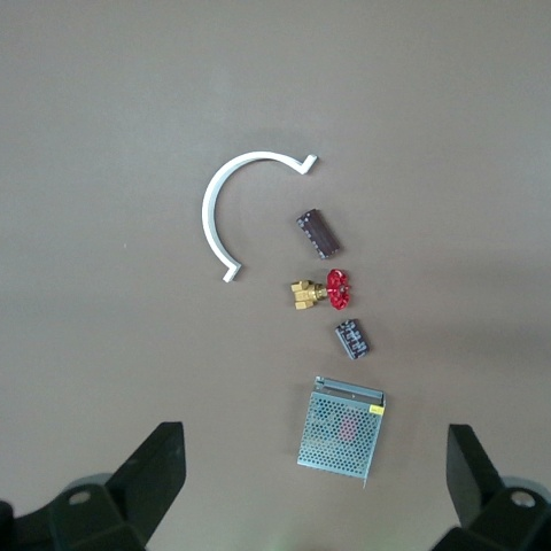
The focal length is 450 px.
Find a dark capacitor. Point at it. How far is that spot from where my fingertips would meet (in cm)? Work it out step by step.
Where the fingertips would meet: at (315, 448), depth: about 16.4 cm
Dark capacitor: at (354, 338), depth: about 58.4 cm
Ahead = object depth - fingertip depth = 58.4 - 16.4 = 42.0 cm
Right of the fingertips: about 2.4 cm
Down from the fingertips: about 1.3 cm
Distance = sqrt(ahead^2 + right^2 + down^2) = sqrt(42.0^2 + 2.4^2 + 1.3^2) = 42.1 cm
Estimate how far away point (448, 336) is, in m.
0.602
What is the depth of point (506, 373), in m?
0.606
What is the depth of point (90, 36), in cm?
56.7
